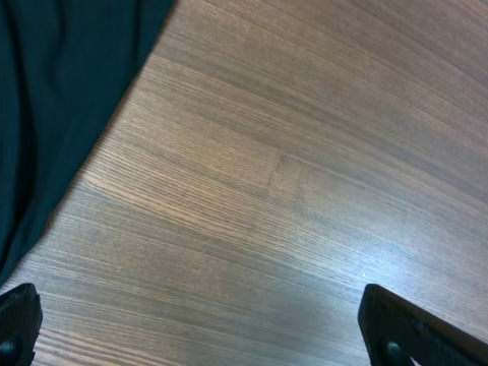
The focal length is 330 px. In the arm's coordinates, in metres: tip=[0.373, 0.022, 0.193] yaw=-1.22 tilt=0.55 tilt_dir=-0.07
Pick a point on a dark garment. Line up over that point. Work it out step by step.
Dark garment: pixel (6, 74)
Where the gripper would land: (145, 230)
Offset right in the picture ~ -0.111 m
Offset up in the picture ~ 0.124 m
Picture right, in the arm's axes = (cos(yaw), sin(yaw)) = (cos(-1.22), sin(-1.22)) = (0.344, -0.939)
Picture up, in the arm's axes = (-sin(yaw), cos(yaw)) = (0.939, 0.344)
Move = offset right * picture right + offset up * picture up = -0.111 * (0.344, -0.939) + 0.124 * (0.939, 0.344) = (0.078, 0.147) m
New position = tip + move = (0.373, 0.022) + (0.078, 0.147) = (0.451, 0.169) m
Distance to move = sqrt(0.078**2 + 0.147**2) = 0.166 m
Lined up already (within 0.02 m)? 0.166 >= 0.02, so no
